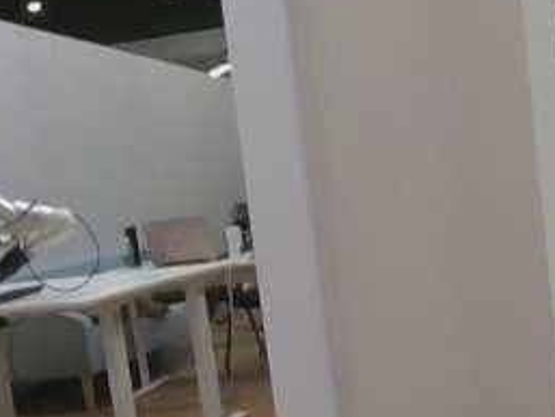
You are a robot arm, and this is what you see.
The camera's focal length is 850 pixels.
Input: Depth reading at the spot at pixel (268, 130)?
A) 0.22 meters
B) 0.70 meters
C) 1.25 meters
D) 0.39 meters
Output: B
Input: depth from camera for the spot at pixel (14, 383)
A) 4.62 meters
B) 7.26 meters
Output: A
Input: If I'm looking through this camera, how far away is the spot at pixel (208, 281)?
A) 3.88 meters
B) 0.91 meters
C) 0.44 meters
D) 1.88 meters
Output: A
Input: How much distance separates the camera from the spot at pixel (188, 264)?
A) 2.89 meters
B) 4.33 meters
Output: B
